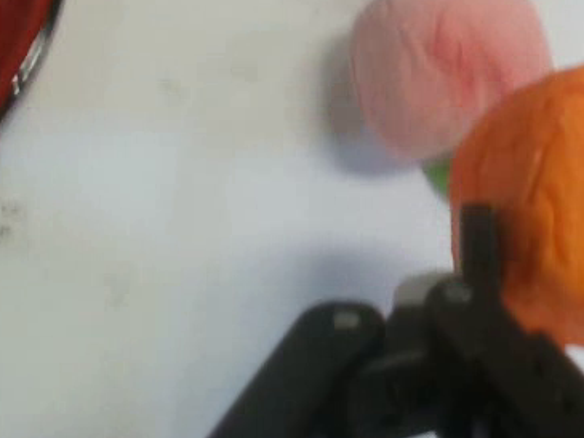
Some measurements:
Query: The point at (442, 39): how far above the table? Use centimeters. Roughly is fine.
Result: 6
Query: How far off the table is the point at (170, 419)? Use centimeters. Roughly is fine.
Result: 0
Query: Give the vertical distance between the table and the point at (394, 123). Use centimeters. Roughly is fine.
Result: 4
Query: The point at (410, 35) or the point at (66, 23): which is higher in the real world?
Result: point at (410, 35)
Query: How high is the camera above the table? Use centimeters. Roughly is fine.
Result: 34
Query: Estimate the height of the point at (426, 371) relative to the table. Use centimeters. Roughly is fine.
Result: 21
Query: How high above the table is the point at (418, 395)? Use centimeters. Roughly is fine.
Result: 21
